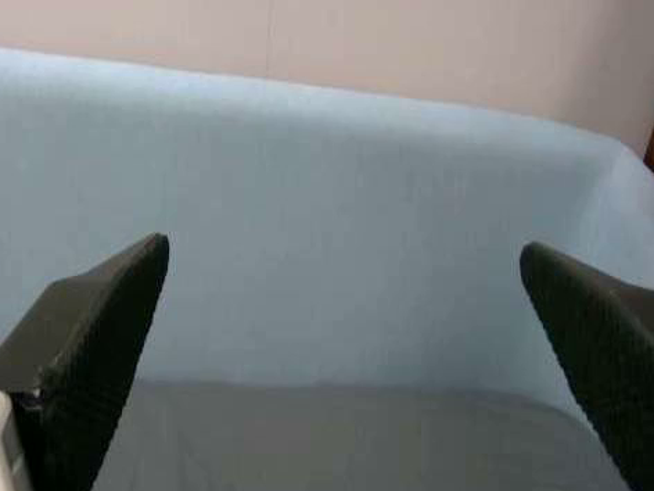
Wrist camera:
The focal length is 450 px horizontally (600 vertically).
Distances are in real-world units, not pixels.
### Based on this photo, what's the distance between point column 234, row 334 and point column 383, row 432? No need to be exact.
Measured point to point, point column 234, row 334 and point column 383, row 432 are 28 cm apart.

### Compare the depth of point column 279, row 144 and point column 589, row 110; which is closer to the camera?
Comparing how far point column 279, row 144 and point column 589, row 110 are from the camera, the nearer is point column 279, row 144.

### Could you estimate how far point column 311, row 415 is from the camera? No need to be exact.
From the lens, point column 311, row 415 is about 74 cm away.

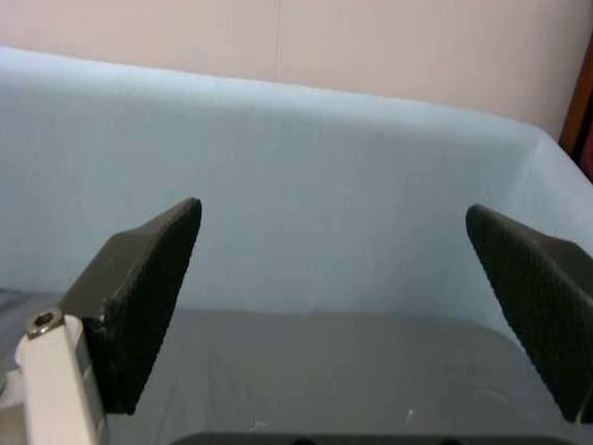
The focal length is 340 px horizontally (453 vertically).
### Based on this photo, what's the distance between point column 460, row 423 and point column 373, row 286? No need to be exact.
Measured point to point, point column 460, row 423 and point column 373, row 286 are 29 cm apart.

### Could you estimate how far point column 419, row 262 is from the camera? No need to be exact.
From the lens, point column 419, row 262 is about 81 cm away.

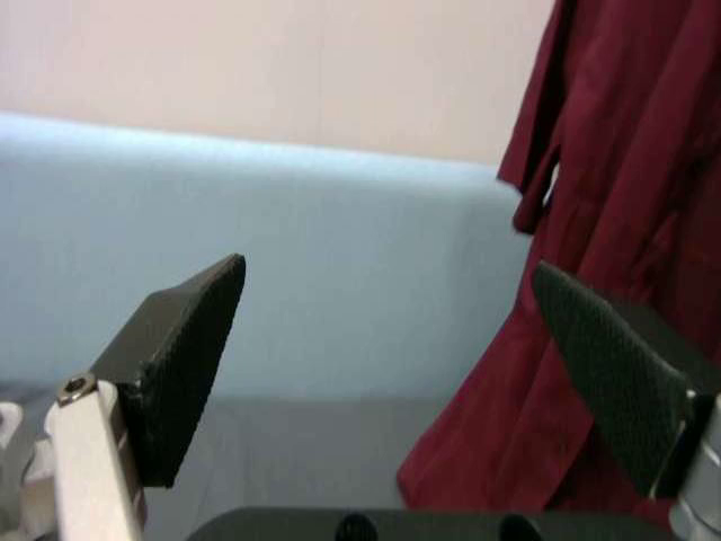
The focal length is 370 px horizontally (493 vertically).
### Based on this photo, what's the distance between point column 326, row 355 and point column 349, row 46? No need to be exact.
Measured point to point, point column 326, row 355 and point column 349, row 46 are 48 cm apart.

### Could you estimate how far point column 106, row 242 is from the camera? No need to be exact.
From the lens, point column 106, row 242 is about 67 cm away.

